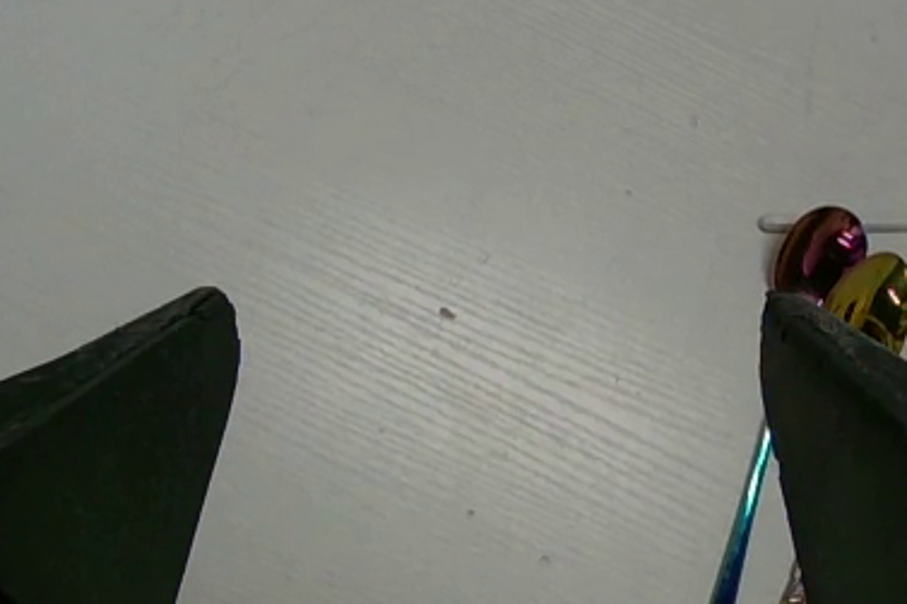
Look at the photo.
**What is the projected distance from the fingertips to the iridescent spoon at (826,244) along the approach direction?**
17.1 centimetres.

**To grab the iridescent spoon at (826,244), do I steer left or right?**
Right.

